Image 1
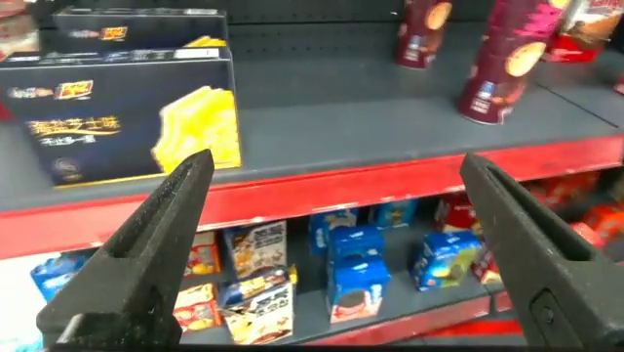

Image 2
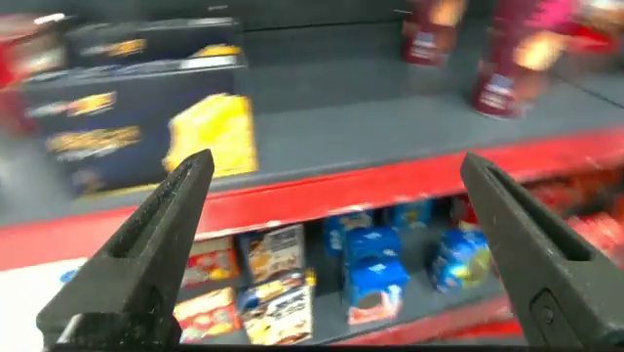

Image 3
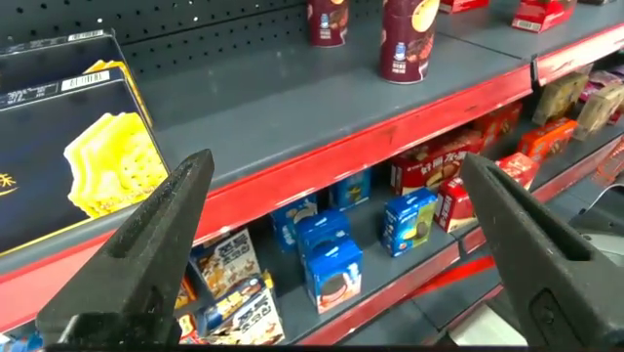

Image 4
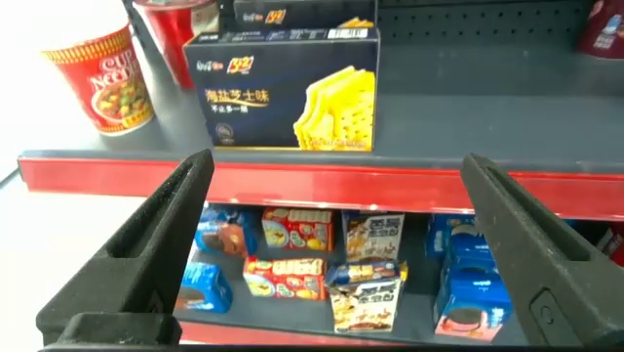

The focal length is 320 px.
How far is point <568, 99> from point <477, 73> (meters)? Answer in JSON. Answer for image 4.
{"value_m": 0.10}

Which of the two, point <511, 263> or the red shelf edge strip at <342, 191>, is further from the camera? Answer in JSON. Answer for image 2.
{"value": "red shelf edge strip at <342, 191>"}

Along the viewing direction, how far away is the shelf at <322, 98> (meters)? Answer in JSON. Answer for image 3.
{"value_m": 0.40}

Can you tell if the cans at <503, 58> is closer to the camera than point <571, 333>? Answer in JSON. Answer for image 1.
{"value": false}

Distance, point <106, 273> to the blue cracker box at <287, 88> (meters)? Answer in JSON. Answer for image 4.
{"value_m": 0.23}

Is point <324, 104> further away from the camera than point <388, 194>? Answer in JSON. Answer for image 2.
{"value": true}

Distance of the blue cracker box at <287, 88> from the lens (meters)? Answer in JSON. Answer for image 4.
{"value_m": 0.28}

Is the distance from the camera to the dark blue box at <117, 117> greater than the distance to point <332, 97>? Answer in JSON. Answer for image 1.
{"value": false}

